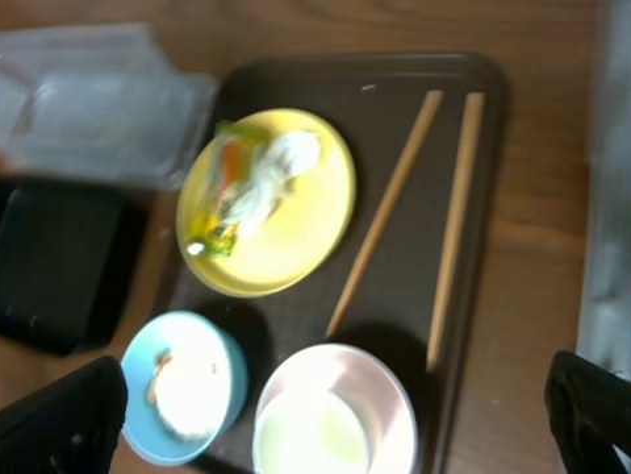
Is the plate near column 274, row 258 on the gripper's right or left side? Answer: Left
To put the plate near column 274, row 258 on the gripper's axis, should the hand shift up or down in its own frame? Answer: Down
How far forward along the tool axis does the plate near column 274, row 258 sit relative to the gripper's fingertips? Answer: 0.288 m
